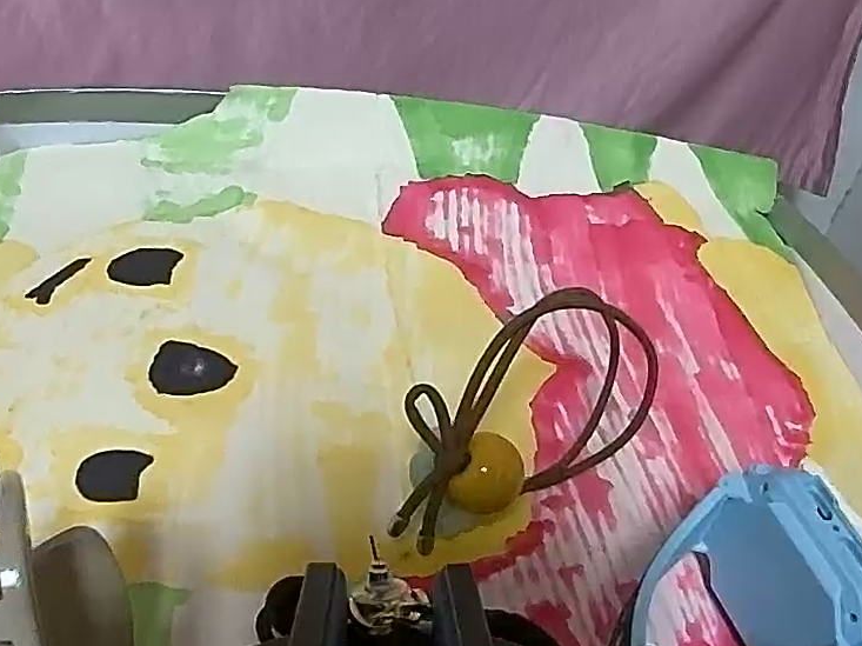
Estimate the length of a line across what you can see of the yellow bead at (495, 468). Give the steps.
True size ≈ 1.7 cm
Opposite edges: (472, 514), (510, 442)
Size in pixels = √((510 - 472)² + (514 - 442)²) = 81 px
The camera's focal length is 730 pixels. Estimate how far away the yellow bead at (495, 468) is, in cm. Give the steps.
Distance = focal length × true size / size in pixels = 730 × 1.7 / 81 = 15.3 cm
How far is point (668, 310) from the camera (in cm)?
24.9
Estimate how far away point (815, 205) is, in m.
1.184
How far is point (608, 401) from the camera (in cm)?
21.1
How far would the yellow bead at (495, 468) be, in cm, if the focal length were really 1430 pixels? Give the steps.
Distance = focal length × true size / size in pixels = 1430 × 1.7 / 81 = 30.0 cm
